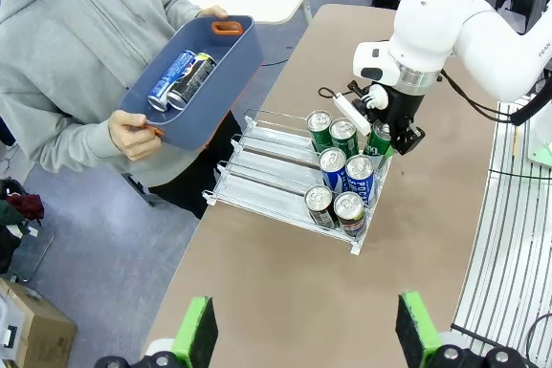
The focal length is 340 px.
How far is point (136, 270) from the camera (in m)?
1.779
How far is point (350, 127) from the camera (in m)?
0.643
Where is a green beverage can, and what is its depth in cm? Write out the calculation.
Position in the image: (342, 131)
Edges: (332, 140), (356, 136)
Apparent size = √((356 - 332)² + (140 - 136)²) = 24 px
Actual size ≈ 4.5 cm
Depth = focal length × actual size / apparent size = 340 × 4.5 / 24 = 63.8 cm
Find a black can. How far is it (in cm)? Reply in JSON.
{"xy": [184, 90], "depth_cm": 60.2}
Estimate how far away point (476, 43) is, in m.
0.382
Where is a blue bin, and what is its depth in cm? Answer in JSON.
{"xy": [187, 129], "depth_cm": 54.7}
